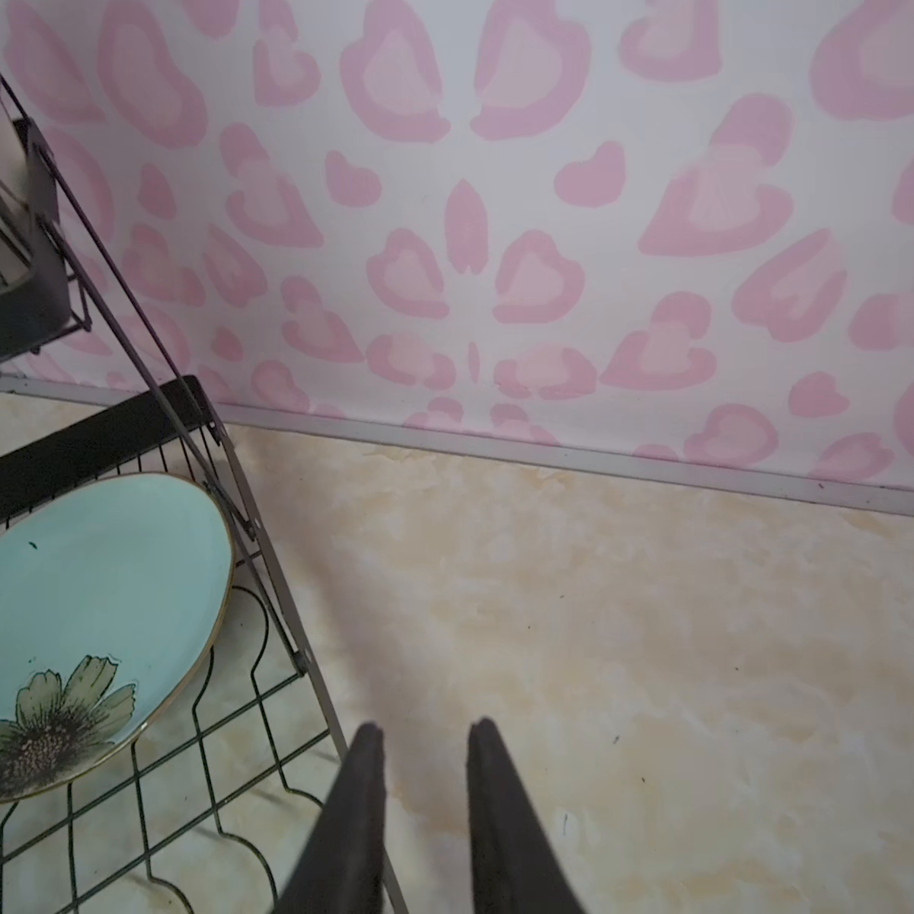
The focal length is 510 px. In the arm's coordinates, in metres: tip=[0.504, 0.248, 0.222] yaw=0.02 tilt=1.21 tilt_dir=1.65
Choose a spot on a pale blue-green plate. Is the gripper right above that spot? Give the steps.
Pale blue-green plate: at (72, 630)
Going straight down, the gripper lands at: (483, 876)
Gap right in the image ≈ -0.255 m
Gap up in the image ≈ 0.125 m
Image right, in the arm's axes = (cos(yaw), sin(yaw)) = (cos(0.02), sin(0.02)) = (1.000, 0.020)
Image up, in the arm's axes = (-sin(yaw), cos(yaw)) = (-0.020, 1.000)
Move = gap right × image right + gap up × image up = -0.255 × (1.000, 0.020) + 0.125 × (-0.020, 1.000) = (-0.258, 0.120) m
Target = tip + move = (0.504, 0.248) + (-0.258, 0.120) = (0.246, 0.368) m
Length of the move = √((-0.258)² + 0.120²) = 0.285 m
Lined up (within 0.02 m)? 0.285 ≥ 0.02, so no
